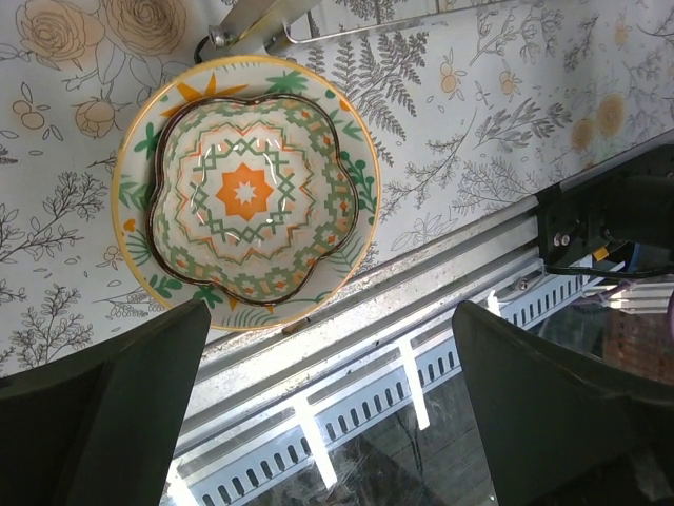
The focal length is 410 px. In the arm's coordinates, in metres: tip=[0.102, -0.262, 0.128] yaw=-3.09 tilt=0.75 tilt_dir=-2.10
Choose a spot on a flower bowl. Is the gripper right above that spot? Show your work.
Flower bowl: pixel (254, 200)
Spot straight below the gripper: (259, 256)
Gap right in the picture ≈ -0.001 m
Gap up in the picture ≈ 0.029 m
Picture right, in the arm's axes = (cos(yaw), sin(yaw)) = (cos(-3.09), sin(-3.09)) = (-0.999, -0.052)
Picture up, in the arm's axes = (-sin(yaw), cos(yaw)) = (0.052, -0.999)
Move = gap right × picture right + gap up × picture up = -0.001 × (-0.999, -0.052) + 0.029 × (0.052, -0.999) = (0.003, -0.029) m
New position = tip + move = (0.102, -0.262) + (0.003, -0.029) = (0.105, -0.291) m
Length of the move = √(0.003² + (-0.029)²) = 0.029 m
Lined up (within 0.02 m)? 0.029 ≥ 0.02, so no
